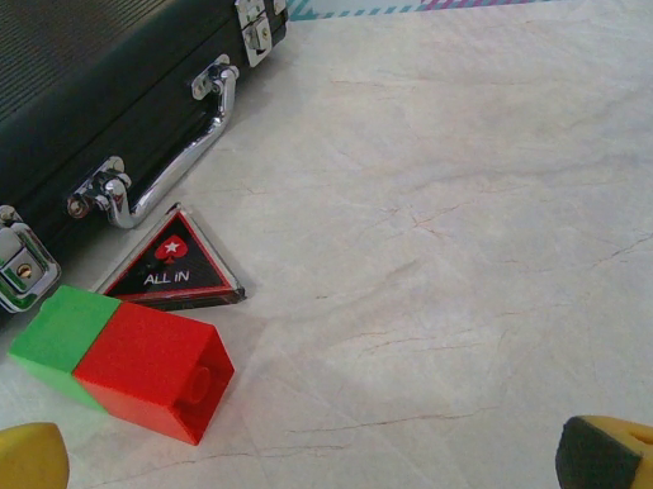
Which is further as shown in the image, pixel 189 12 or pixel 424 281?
pixel 189 12

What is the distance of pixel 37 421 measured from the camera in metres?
0.18

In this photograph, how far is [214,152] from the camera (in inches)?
11.14

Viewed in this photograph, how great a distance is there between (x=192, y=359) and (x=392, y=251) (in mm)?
104

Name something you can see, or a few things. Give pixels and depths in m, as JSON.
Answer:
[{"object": "green block", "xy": [64, 328], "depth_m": 0.170}, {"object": "black case", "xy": [32, 81], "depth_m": 0.213}, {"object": "red block", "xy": [152, 370], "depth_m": 0.156}]

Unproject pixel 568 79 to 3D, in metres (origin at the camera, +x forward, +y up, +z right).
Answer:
(0.305, 0.099, 0.144)

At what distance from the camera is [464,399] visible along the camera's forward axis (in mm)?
176

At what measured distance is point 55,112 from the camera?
0.20 metres

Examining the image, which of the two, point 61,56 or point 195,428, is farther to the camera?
point 61,56

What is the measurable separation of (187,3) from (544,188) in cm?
20.2

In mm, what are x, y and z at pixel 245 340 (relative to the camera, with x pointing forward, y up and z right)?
(198, -39, -33)

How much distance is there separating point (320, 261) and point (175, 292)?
6.4 centimetres

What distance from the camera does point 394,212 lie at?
0.24 meters

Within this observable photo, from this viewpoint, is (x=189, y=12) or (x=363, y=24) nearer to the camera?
(x=189, y=12)

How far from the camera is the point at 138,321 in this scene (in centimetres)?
16.9

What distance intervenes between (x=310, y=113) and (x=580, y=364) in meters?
0.20

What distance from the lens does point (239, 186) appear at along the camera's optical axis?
0.859 feet

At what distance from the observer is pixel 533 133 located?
0.894 feet
